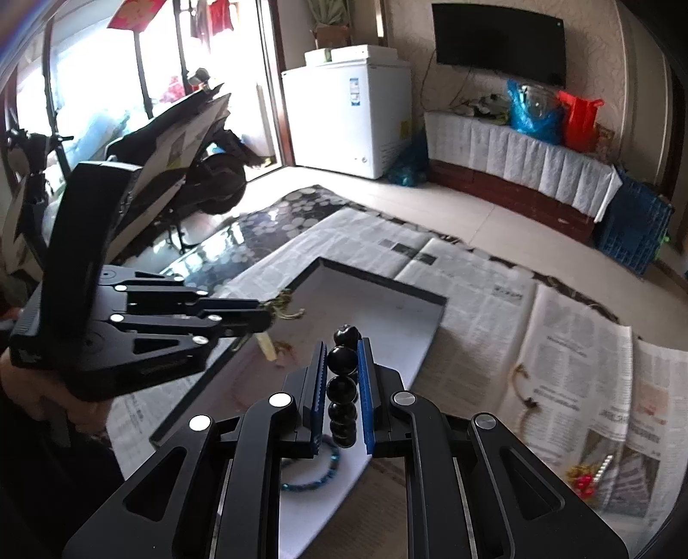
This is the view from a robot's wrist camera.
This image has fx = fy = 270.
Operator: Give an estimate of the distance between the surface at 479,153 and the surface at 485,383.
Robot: ~148 centimetres
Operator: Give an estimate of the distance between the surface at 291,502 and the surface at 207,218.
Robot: ~165 centimetres
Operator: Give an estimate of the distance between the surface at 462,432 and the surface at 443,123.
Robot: ~166 centimetres
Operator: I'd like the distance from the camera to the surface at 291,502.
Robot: ~16 centimetres
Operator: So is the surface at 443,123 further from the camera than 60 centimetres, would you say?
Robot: Yes
